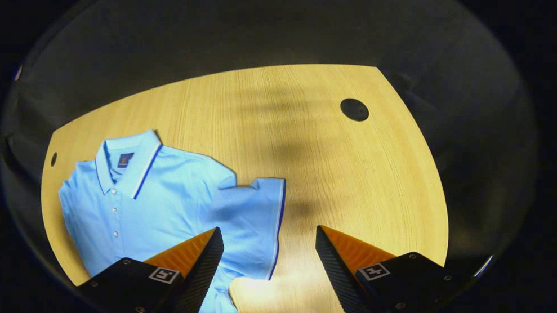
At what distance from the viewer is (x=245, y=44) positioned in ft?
0.857

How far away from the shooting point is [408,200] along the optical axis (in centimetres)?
23.0

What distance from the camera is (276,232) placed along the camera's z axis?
0.681 feet

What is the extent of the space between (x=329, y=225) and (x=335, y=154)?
0.116m

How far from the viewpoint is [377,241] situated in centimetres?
20.2

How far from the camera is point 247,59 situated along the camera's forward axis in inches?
12.15

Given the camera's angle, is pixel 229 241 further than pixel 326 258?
Yes

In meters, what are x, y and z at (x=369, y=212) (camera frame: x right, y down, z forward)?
(0.130, 0.090, 0.222)

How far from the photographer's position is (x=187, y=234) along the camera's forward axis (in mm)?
203

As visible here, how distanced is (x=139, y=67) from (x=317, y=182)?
0.398 m

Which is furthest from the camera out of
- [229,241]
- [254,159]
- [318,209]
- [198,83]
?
[198,83]

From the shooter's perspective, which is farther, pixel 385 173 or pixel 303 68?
pixel 303 68

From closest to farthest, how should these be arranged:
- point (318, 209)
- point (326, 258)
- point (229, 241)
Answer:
point (326, 258)
point (229, 241)
point (318, 209)

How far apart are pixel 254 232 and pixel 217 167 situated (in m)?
0.113

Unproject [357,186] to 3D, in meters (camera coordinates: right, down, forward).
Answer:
(0.114, 0.048, 0.239)

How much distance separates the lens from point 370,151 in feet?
0.867

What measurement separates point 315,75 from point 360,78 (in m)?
0.107

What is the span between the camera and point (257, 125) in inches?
10.92

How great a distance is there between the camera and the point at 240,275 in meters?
0.178

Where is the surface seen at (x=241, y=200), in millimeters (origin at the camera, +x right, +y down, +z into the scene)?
(-48, 66, 225)

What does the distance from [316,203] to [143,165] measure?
0.891ft

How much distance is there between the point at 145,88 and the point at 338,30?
42.9cm
